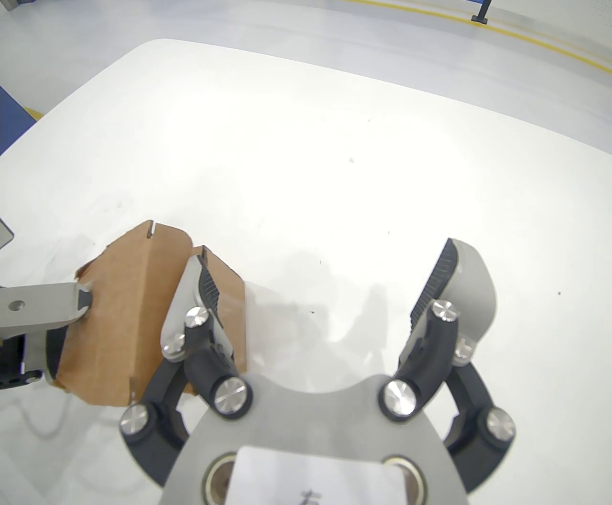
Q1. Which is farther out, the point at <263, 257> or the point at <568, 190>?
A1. the point at <568, 190>

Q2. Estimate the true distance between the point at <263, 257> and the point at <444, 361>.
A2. ~0.183 m

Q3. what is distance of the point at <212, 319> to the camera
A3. ~0.083 m

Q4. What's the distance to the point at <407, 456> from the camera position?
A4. ~0.048 m

